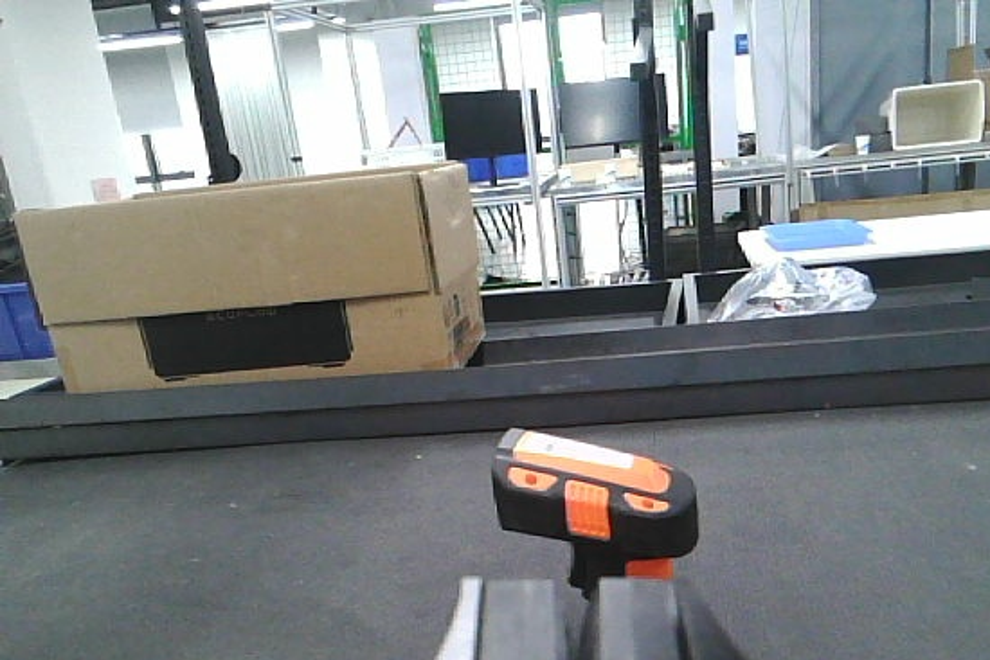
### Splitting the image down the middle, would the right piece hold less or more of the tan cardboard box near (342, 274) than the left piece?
Less

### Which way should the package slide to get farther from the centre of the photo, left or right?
Right

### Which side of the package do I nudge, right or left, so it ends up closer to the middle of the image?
Right

